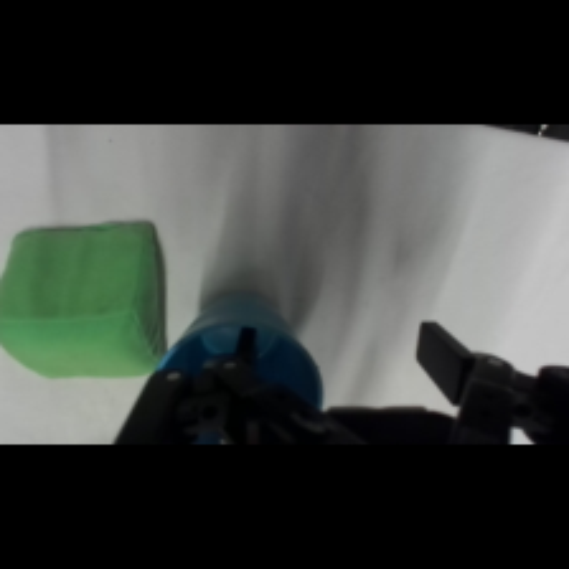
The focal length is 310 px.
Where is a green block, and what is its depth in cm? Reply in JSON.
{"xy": [85, 301], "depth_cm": 16.4}
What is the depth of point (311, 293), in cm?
21.4
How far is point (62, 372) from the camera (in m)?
0.184
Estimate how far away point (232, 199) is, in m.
0.192
